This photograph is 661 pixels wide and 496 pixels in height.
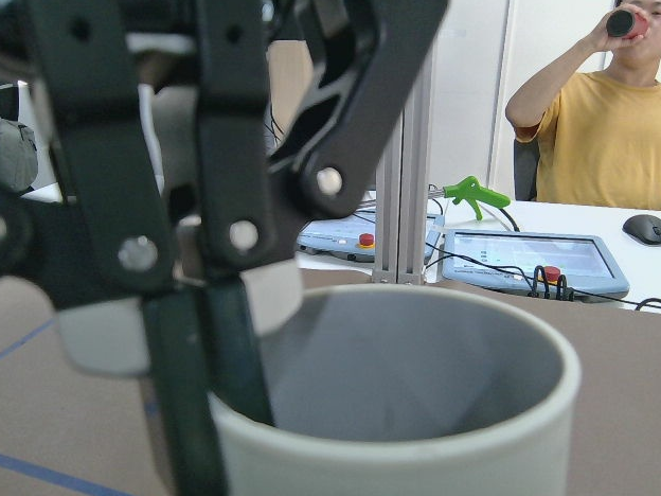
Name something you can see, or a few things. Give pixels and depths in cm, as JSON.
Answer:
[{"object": "cup", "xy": [436, 420], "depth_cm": 15.3}]

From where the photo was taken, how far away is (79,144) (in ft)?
0.286

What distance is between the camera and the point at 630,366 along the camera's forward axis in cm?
50.4

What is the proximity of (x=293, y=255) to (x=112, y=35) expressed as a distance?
0.057m

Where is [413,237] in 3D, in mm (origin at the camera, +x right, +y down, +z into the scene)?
(106, -13, 621)

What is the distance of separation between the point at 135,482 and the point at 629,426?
42.2 cm

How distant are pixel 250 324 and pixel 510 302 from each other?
22.50 inches

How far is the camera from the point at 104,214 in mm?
90

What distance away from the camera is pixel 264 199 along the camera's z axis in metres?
0.108

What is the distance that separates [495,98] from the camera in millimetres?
2298

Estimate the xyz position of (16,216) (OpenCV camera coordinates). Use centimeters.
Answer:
(-5.5, -0.5, 8.6)

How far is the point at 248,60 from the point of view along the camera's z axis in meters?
0.101

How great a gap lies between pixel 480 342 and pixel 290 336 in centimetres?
5.6

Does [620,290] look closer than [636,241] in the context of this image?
Yes

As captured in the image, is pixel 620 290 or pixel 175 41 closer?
pixel 175 41

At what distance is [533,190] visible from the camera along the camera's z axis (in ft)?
5.211

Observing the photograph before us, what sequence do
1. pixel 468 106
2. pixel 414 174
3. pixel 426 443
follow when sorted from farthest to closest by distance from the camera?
pixel 468 106
pixel 414 174
pixel 426 443

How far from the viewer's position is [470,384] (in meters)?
0.146
